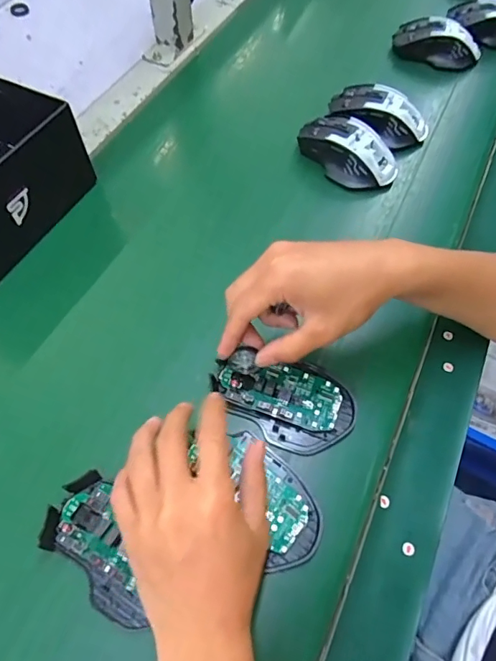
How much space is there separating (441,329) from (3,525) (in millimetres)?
399

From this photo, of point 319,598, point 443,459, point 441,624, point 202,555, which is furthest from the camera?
point 441,624

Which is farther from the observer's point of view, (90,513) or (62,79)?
(62,79)

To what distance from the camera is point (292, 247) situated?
32.4cm

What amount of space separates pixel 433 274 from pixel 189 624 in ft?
0.861

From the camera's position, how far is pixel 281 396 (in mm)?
377

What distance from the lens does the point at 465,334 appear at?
0.408m

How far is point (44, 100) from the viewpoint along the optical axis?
1.472 ft

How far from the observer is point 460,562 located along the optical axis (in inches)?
17.06

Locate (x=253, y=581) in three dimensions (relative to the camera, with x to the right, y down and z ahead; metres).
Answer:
(0.004, 0.146, 0.273)

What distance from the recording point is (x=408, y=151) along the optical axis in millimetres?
529

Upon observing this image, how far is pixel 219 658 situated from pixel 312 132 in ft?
1.578

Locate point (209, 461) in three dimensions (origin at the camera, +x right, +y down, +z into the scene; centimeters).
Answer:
(-2.2, 7.8, 28.2)

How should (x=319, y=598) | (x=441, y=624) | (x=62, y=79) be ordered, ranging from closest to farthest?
(x=319, y=598) < (x=441, y=624) < (x=62, y=79)

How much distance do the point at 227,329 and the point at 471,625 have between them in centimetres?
34.0

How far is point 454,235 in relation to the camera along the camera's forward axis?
1.641 feet

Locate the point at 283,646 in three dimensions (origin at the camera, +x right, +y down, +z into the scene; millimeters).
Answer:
(23, 195, 289)

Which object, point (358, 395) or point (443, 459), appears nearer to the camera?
point (443, 459)

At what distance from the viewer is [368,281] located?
31.1cm

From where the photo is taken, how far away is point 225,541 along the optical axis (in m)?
0.259

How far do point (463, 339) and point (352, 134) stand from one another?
247 mm

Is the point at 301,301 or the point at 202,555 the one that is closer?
the point at 202,555

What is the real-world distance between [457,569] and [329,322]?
289mm
